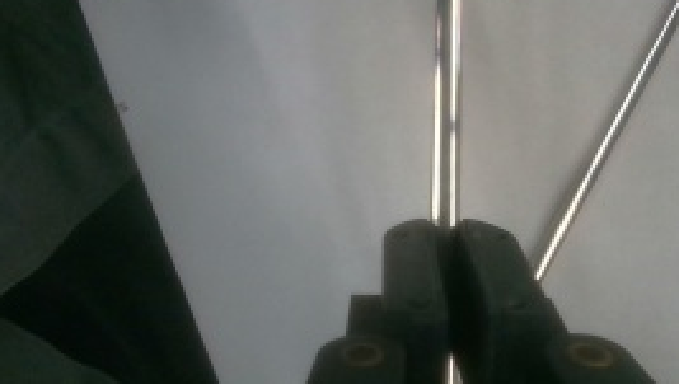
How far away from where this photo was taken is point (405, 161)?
168mm

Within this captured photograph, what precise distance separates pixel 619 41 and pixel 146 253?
18.4 centimetres

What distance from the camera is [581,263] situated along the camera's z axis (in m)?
0.161

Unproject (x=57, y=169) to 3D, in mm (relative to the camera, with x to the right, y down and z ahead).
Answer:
(-105, -8, 220)

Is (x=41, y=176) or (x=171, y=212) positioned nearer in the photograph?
(x=171, y=212)

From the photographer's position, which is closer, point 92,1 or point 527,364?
point 527,364

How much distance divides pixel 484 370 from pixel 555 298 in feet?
0.337

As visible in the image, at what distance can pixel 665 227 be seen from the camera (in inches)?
6.27

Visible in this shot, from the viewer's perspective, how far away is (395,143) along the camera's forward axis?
0.169 meters

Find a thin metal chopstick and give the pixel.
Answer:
(446, 75)

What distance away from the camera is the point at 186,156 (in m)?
0.175

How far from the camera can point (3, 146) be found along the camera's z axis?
22.1cm

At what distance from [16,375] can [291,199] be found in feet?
0.448

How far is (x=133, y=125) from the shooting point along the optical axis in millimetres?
177

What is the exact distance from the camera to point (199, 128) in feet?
0.575

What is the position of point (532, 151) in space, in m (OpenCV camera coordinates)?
(0.059, -0.012, 0.165)

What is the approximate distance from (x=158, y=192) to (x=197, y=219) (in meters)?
0.014
